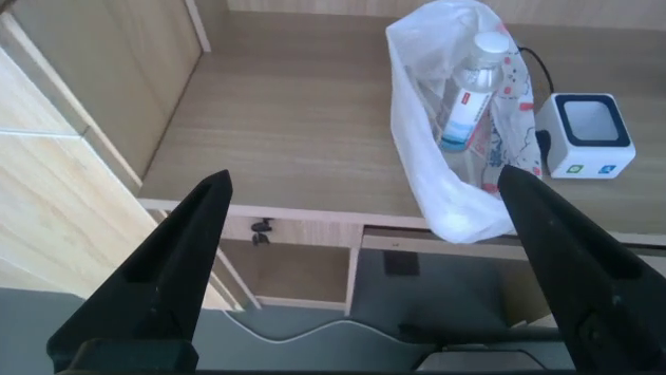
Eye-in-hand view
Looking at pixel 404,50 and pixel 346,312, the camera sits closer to pixel 404,50.
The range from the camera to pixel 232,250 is 76 cm.
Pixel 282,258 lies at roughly 103 cm from the camera.
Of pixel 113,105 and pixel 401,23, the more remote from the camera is pixel 401,23.
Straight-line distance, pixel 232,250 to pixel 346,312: 42 cm.
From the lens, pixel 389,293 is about 110 cm away.
